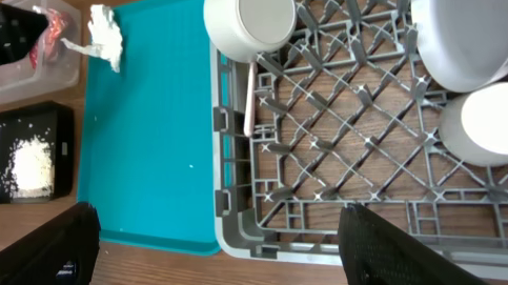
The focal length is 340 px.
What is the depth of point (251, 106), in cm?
45.1
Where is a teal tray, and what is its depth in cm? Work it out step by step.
Position in the image: (147, 156)
Opposite edges: (138, 1), (149, 247)
Size in the image = sqrt((149 - 138)^2 + (247 - 1)^2) = 246 px
Physical size ≈ 41.6 cm
Depth = focal length * physical size / size in the image = 340 * 41.6 / 246 = 57.5 cm
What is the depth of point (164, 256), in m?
0.512
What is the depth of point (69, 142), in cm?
64.3
